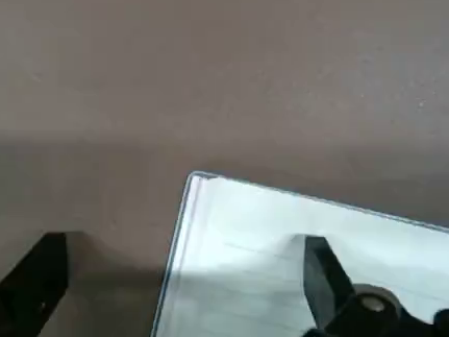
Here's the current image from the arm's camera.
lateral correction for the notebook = right
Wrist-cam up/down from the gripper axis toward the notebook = down
